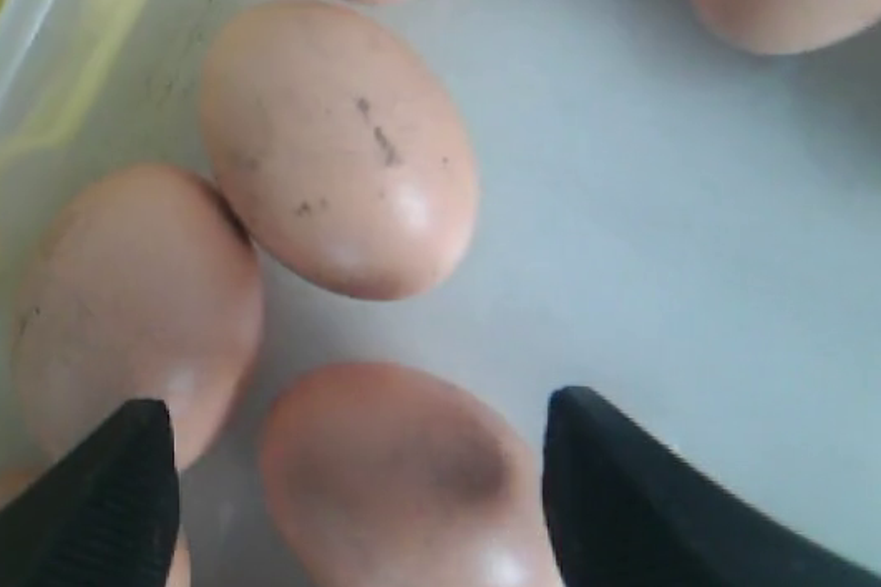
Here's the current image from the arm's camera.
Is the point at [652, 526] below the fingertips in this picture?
Yes.
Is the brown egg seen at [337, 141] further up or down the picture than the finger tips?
Up.
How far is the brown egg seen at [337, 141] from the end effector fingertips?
1.9 in.
